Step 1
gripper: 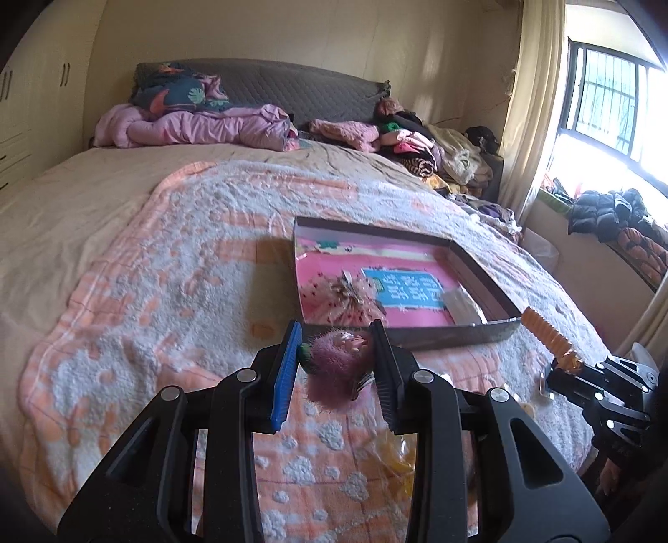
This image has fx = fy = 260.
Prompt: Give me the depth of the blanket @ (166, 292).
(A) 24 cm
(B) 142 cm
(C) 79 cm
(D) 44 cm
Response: (A) 24 cm

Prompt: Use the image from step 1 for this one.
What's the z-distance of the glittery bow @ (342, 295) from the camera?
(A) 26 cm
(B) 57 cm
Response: (A) 26 cm

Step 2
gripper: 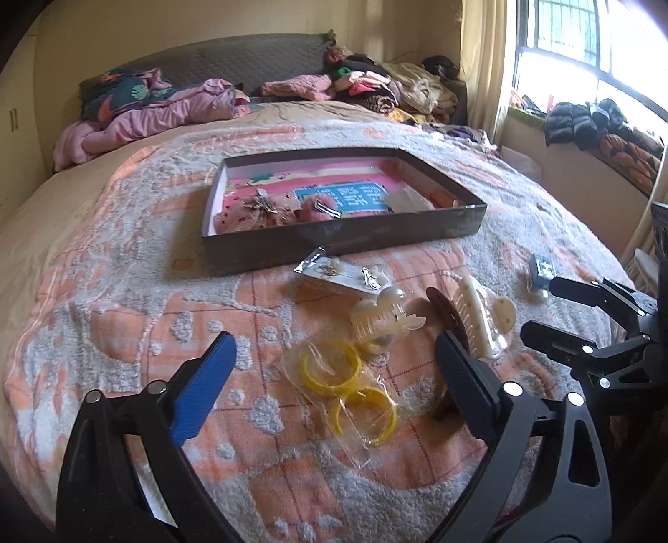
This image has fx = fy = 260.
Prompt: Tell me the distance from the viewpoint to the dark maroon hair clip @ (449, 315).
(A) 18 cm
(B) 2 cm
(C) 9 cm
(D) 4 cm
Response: (A) 18 cm

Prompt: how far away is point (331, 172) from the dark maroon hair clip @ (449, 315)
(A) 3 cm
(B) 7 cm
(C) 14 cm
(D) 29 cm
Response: (D) 29 cm

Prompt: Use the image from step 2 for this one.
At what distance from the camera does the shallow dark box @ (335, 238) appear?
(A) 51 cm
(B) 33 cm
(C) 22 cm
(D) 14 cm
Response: (C) 22 cm

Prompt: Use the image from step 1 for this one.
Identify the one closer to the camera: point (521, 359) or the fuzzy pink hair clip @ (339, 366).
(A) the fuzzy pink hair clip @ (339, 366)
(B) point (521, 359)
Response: (A) the fuzzy pink hair clip @ (339, 366)

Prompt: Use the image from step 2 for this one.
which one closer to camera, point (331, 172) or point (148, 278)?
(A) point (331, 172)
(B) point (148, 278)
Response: (B) point (148, 278)

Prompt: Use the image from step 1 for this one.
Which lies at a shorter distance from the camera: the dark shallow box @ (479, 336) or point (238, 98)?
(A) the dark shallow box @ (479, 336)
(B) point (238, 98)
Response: (A) the dark shallow box @ (479, 336)

